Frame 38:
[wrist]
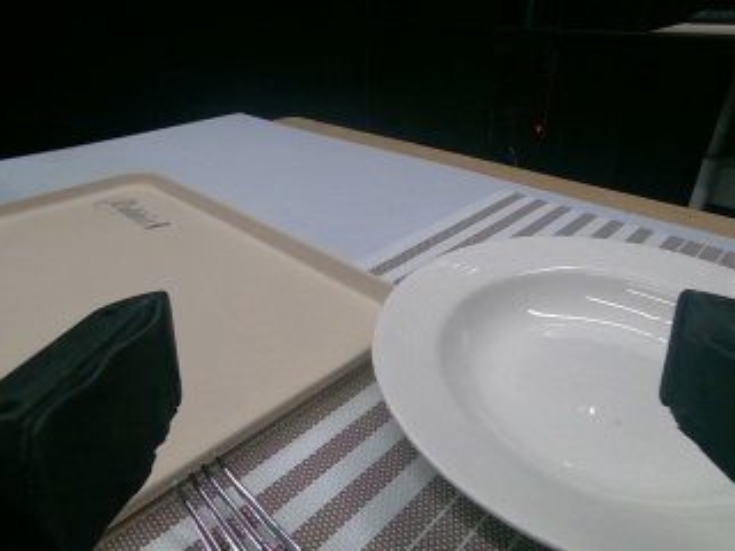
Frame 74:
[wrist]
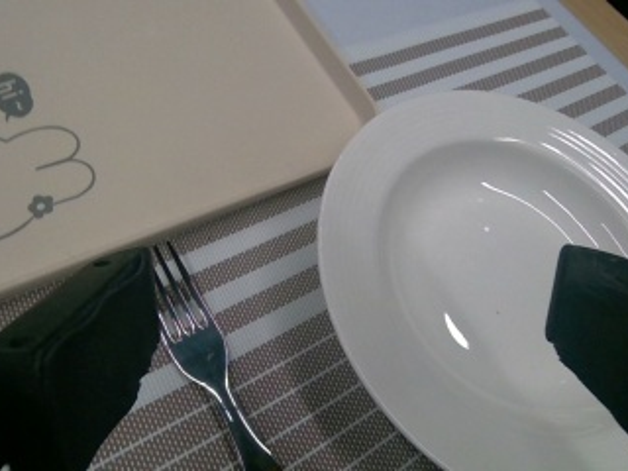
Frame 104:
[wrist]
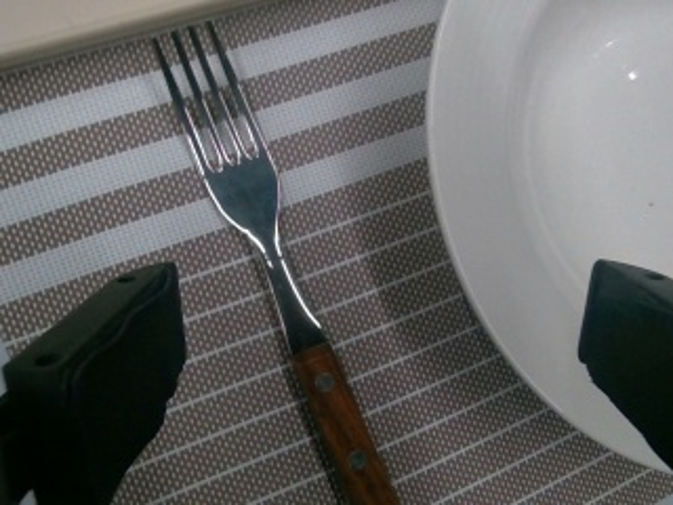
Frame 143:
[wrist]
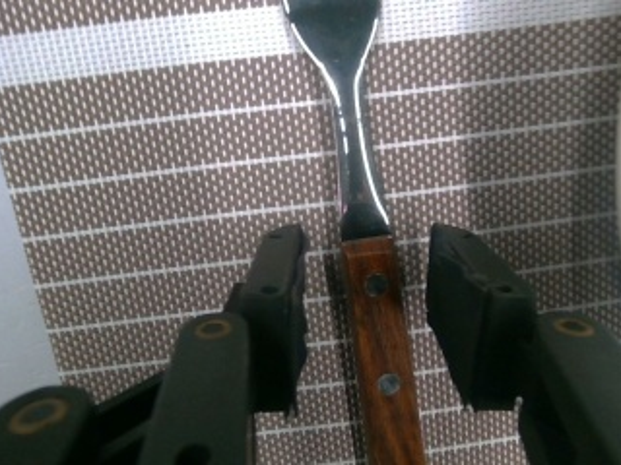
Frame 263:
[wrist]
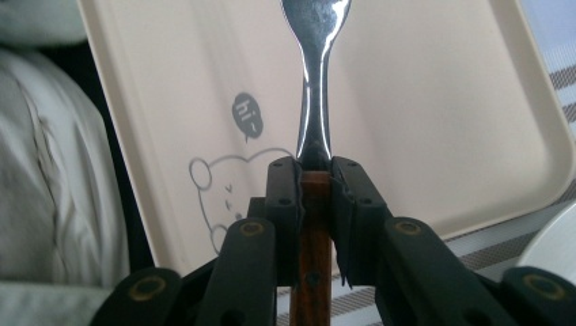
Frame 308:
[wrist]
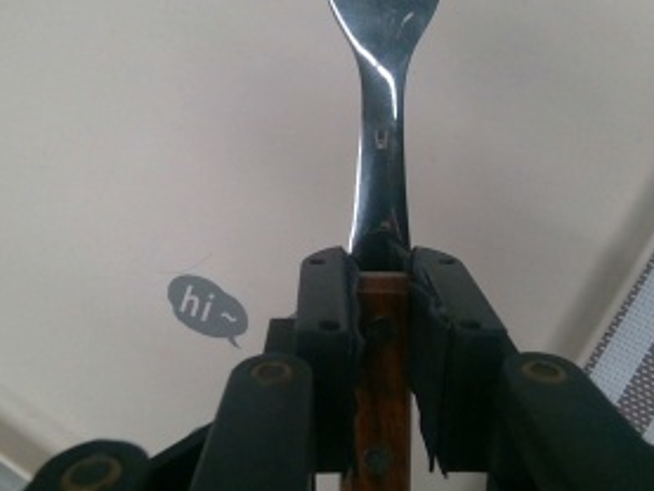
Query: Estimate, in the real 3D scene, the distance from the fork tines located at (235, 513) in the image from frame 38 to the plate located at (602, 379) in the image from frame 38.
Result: 17 cm
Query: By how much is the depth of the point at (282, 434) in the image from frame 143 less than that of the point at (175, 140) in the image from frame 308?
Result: 6 cm
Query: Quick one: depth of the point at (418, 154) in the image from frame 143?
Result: 11 cm
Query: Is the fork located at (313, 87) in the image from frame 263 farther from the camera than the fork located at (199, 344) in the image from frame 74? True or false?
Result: false
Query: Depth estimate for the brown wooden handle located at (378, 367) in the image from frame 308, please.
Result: 9 cm
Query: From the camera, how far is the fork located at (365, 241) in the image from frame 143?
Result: 11 cm
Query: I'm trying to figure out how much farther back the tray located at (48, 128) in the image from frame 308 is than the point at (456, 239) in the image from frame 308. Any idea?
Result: 3 cm
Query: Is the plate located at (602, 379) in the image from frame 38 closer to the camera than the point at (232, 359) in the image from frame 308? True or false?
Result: false
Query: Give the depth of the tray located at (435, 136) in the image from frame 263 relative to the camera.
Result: 19 cm
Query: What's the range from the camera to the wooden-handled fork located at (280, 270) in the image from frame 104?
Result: 15 cm
